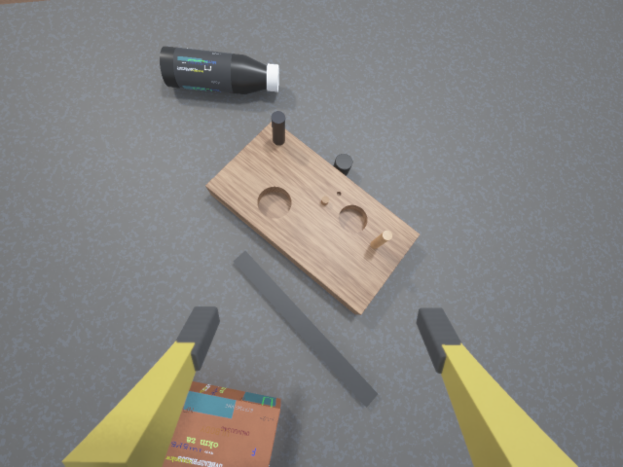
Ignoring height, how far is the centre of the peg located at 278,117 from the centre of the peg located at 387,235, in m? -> 0.16
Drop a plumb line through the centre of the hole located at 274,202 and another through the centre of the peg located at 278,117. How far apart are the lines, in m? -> 0.08
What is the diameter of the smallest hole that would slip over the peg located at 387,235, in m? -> 0.01
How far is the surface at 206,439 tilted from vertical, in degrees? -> 90
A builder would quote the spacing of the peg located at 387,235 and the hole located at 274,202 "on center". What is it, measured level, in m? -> 0.12
